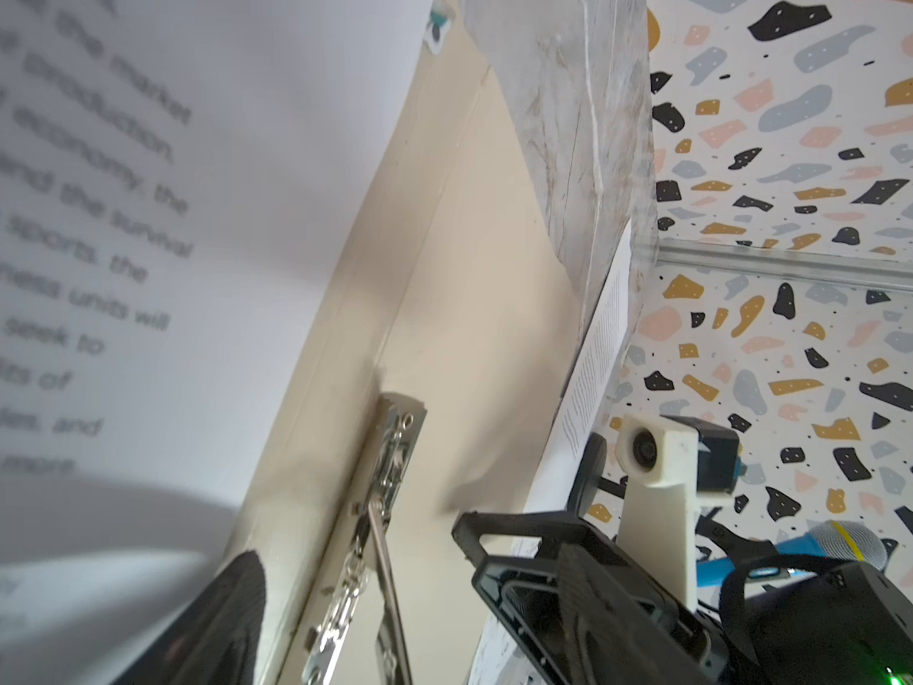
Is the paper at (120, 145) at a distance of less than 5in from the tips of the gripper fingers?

Yes.

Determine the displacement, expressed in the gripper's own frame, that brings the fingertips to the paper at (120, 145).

Left by 1.7in, up by 3.4in, forward by 0.2in.

